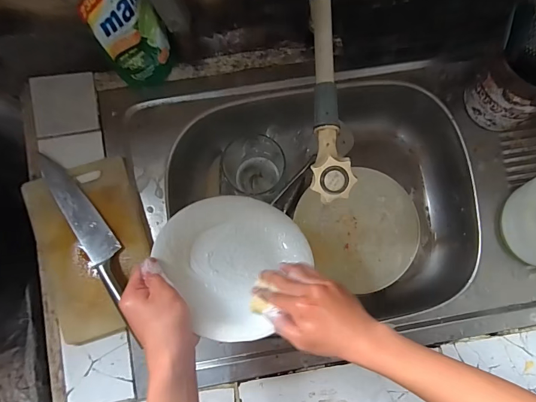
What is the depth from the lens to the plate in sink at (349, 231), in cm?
63.0
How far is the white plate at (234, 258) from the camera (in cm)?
45.3
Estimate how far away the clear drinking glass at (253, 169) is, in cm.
62.5
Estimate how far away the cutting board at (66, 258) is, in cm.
51.4
